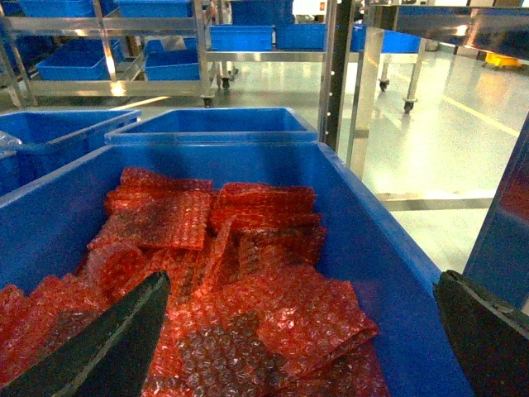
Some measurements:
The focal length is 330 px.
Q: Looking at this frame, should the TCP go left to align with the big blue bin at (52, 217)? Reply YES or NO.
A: YES
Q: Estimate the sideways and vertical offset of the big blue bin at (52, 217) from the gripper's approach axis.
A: The gripper should go 9.7 inches to the left and 4.6 inches down.
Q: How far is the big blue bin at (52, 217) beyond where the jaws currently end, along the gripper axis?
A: Looks like 8.6 inches.
